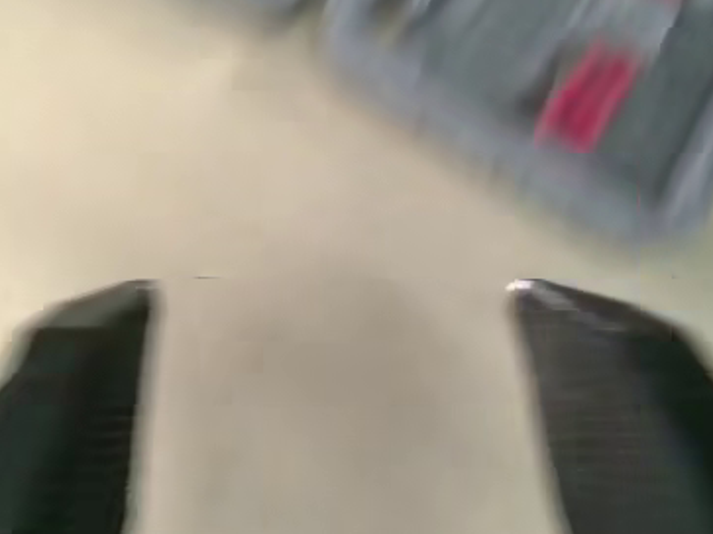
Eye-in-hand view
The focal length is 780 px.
In camera coordinates, the point at (643, 181) has a depth of 23 centimeters.
From the viewpoint of this photo, the point at (374, 281) is 21 centimeters away.
By my estimate, the point at (378, 122) is 23 centimeters from the camera.
Relative to the camera, the point at (480, 75) sits at a depth of 24 centimeters.
Measured from the camera, the point at (352, 2) is 23 centimeters away.
